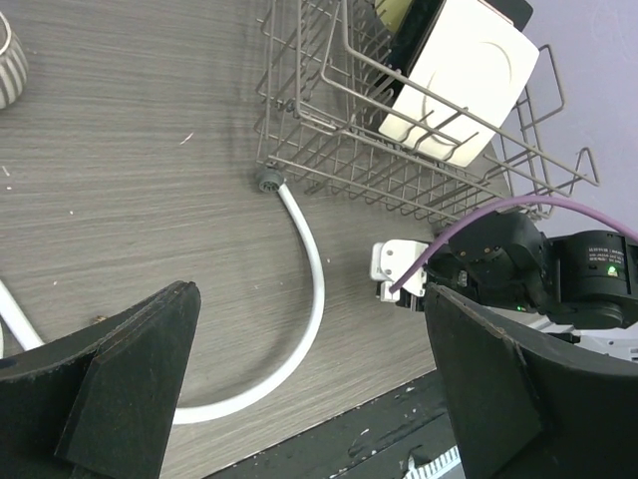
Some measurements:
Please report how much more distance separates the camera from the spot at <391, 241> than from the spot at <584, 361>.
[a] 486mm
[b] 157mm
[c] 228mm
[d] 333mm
[d] 333mm
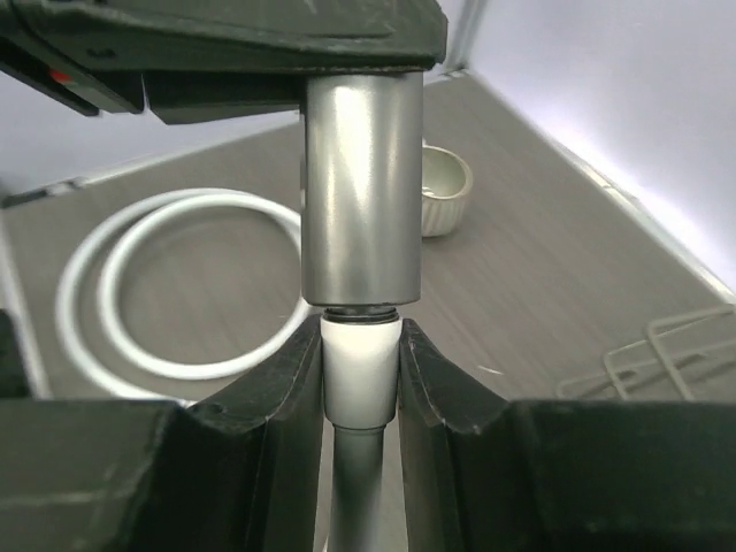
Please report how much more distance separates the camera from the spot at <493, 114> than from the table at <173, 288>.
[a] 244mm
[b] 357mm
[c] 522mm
[a] 244mm
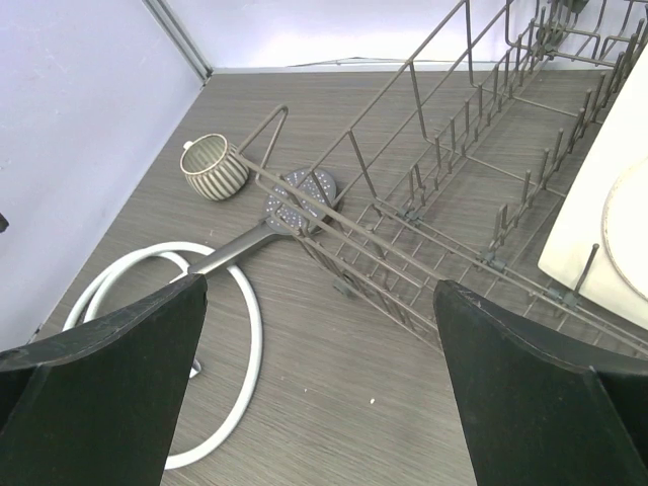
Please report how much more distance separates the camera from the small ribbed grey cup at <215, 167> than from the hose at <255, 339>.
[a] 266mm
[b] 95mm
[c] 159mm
[b] 95mm
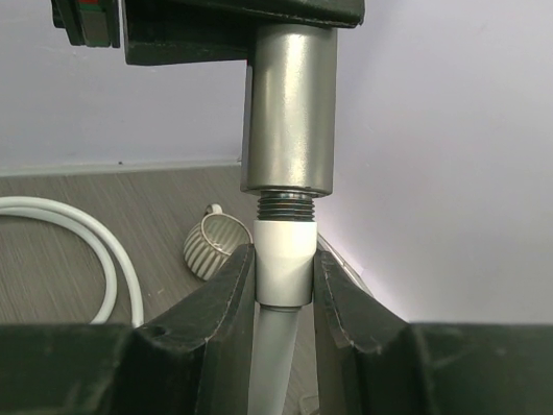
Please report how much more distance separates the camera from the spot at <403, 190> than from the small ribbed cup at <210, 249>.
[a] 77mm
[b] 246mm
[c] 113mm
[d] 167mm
[d] 167mm
